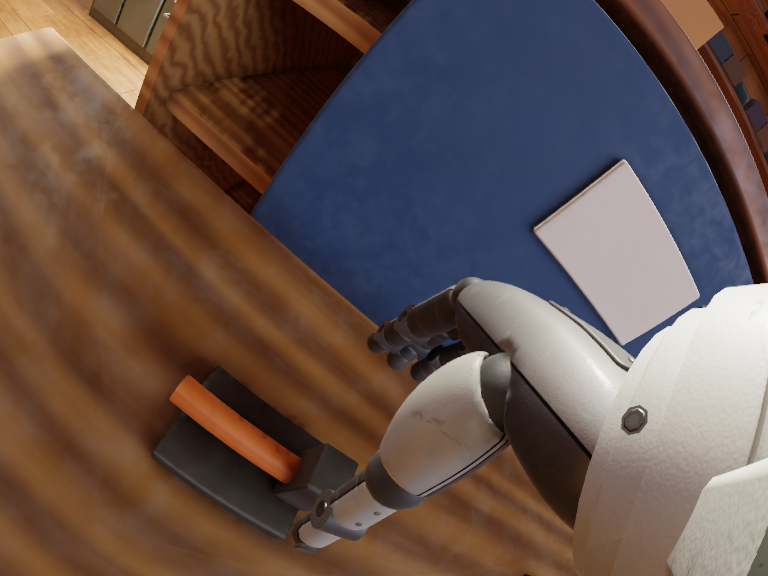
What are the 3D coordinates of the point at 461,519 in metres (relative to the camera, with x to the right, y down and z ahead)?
(0.076, 0.227, 0.303)

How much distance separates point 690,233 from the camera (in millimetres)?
363

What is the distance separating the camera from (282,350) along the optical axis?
0.949 feet

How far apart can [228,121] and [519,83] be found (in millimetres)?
550

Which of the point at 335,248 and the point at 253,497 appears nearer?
the point at 253,497

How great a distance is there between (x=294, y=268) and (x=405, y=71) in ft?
0.845

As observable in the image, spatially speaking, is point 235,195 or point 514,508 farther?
point 235,195

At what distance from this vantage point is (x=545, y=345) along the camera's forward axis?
68mm

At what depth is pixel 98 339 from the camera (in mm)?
190

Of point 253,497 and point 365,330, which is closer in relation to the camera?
point 253,497

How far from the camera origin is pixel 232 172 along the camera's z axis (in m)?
1.246

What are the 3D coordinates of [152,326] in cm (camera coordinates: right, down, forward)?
(-16.5, 2.7, 22.3)

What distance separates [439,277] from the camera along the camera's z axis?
51.8 centimetres

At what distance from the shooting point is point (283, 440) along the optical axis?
0.760ft

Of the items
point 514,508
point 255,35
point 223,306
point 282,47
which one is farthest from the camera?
point 282,47

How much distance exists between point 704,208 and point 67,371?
0.658 metres

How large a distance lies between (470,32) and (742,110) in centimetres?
315.9

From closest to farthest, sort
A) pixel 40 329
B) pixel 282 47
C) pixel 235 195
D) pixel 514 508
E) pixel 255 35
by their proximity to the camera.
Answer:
pixel 40 329
pixel 514 508
pixel 255 35
pixel 282 47
pixel 235 195

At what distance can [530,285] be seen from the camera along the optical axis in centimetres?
48.3

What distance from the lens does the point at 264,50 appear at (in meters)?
0.733

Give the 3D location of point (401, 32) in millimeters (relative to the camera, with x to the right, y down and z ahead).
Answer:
(20, -290, 344)

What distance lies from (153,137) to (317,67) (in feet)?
3.280

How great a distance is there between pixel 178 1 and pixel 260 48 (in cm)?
33.1
